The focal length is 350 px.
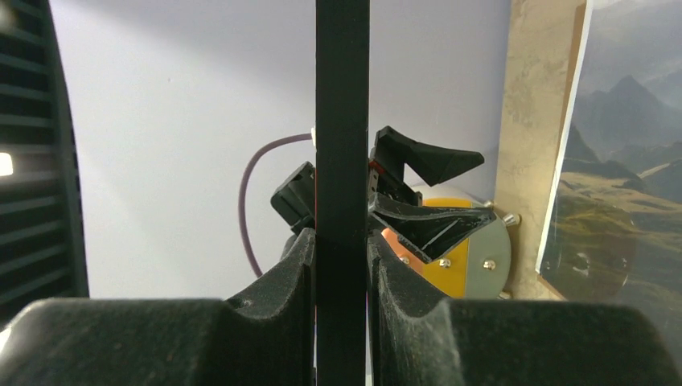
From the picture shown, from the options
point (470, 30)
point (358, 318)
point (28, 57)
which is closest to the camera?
point (358, 318)

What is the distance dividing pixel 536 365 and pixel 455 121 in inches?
30.24

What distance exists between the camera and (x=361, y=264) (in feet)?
0.419

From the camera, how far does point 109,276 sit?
814 millimetres

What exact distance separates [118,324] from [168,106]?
2.674 feet

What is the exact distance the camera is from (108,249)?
800 millimetres

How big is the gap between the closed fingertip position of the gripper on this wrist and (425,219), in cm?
20.9

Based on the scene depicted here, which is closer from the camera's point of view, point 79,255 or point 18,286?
point 18,286

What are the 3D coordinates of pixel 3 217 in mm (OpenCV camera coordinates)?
(-1707, 92, 1714)

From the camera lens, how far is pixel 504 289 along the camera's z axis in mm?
683

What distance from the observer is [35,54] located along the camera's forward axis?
1817mm

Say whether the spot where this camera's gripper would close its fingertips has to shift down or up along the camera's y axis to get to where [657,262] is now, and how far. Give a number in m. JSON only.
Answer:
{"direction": "down", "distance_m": 0.049}

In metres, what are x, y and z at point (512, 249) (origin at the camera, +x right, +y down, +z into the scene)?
(0.310, 0.095, 0.652)

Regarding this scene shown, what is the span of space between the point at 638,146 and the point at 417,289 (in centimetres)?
42.3

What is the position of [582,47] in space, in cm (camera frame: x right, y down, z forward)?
(31.4, -20.3, 46.0)

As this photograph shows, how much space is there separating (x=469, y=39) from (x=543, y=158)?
1.025 ft

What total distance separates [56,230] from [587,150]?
255.7cm

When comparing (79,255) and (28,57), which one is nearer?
(28,57)

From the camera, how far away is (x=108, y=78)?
28.46 inches

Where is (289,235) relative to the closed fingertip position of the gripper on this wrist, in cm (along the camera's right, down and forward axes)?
(-13.0, 6.6, 63.8)

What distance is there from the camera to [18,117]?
174.9cm

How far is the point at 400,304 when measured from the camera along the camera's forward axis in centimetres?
6.8

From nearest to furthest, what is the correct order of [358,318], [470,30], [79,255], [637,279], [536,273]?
[358,318], [637,279], [536,273], [470,30], [79,255]

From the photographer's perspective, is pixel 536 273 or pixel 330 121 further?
pixel 536 273

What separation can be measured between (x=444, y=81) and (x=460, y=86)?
0.036 metres

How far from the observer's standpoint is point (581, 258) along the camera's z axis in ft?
1.513

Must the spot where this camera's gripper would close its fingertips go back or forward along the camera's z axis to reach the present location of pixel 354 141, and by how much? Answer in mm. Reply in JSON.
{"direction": "back", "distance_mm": 25}
